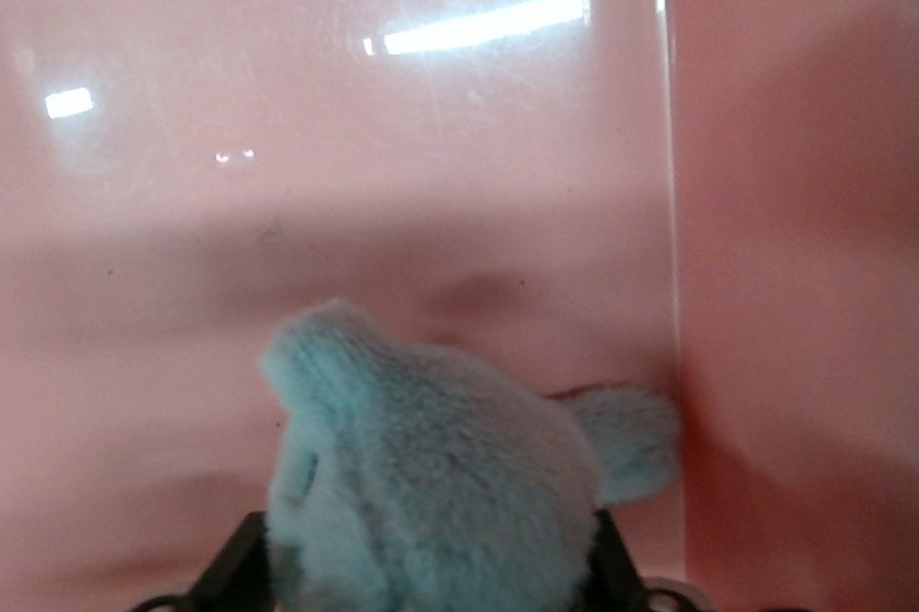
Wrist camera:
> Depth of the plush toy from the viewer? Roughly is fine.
11 centimeters
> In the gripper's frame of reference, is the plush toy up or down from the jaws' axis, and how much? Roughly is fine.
up by 3 centimeters
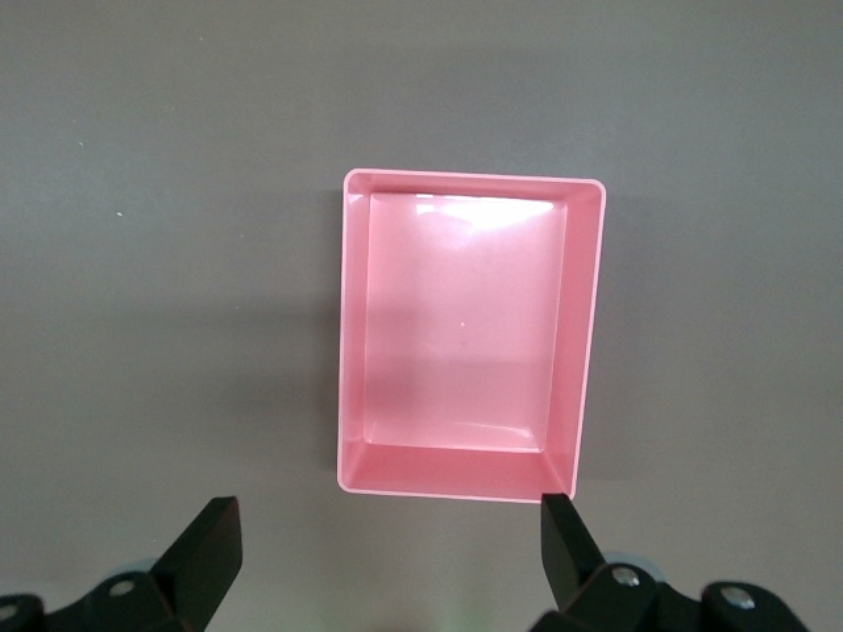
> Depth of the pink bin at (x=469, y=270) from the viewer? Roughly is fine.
57 centimeters
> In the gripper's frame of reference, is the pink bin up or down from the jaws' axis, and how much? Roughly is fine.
up by 6 centimeters
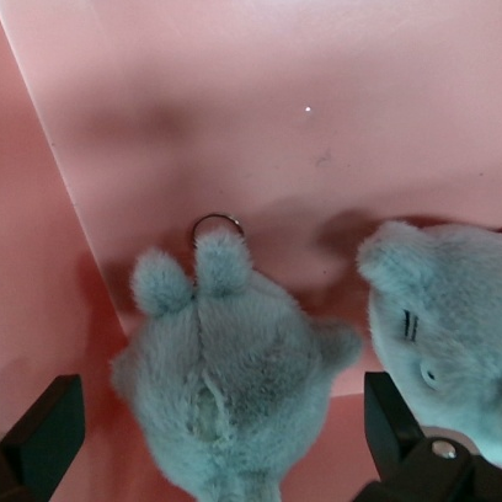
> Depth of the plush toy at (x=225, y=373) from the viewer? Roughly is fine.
17 centimeters
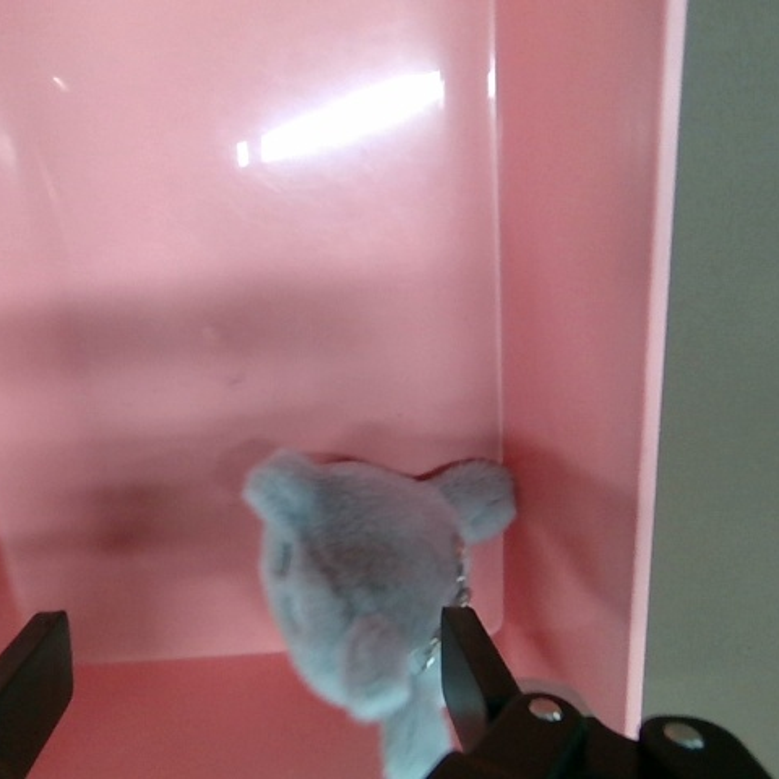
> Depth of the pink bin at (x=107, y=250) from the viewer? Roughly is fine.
24 centimeters
